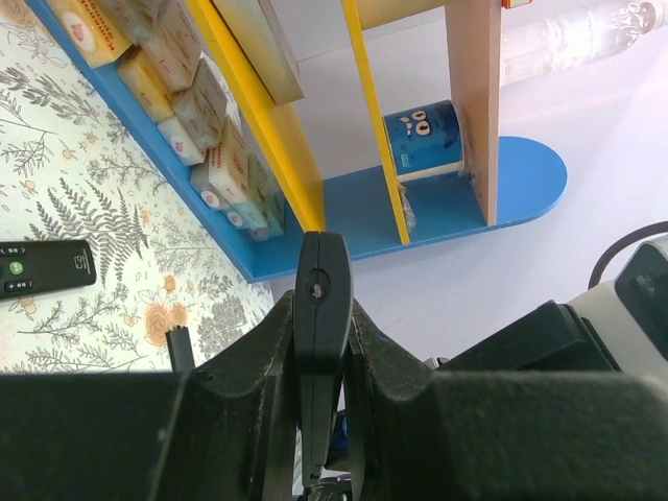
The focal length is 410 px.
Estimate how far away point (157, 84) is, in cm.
46.1
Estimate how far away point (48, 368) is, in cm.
29.7
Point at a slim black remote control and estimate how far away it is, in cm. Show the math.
Location: (33, 266)
Opposite edges: (46, 241), (48, 290)
Size in the image = √((48 − 46)² + (290 − 241)²) = 49 px
Real size ≈ 3.7 cm
Distance = focal length × real size / size in the image = 410 × 3.7 / 49 = 31.0 cm
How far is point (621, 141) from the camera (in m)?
0.720
